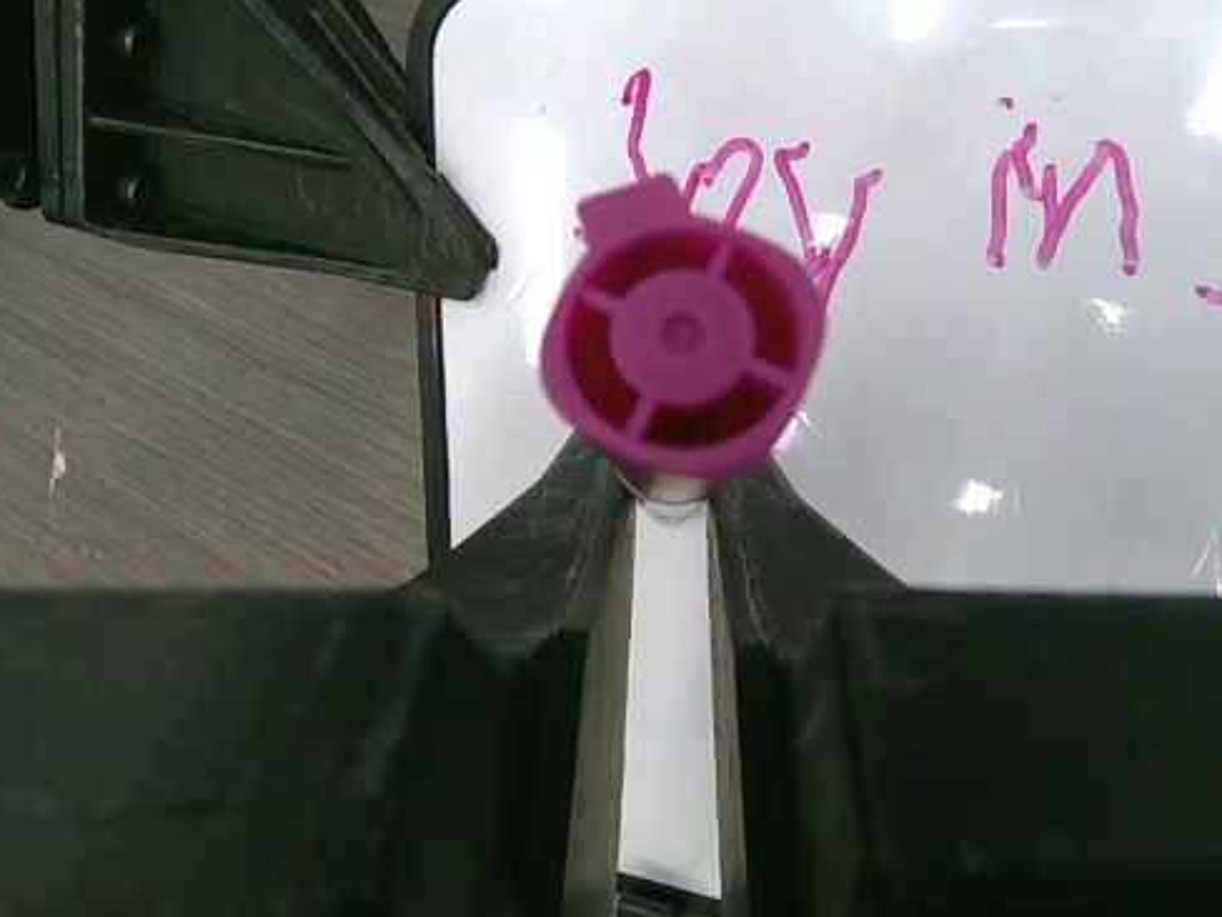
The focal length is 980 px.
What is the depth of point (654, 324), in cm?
6.4
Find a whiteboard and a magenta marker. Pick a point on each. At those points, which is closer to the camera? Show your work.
Whiteboard: at (1145, 241), depth ≈ 16.4 cm
Magenta marker: at (682, 336), depth ≈ 6.4 cm
Compare the depths: 6.4 < 16.4
Closer: magenta marker
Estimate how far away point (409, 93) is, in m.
0.201
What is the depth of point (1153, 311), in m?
0.166
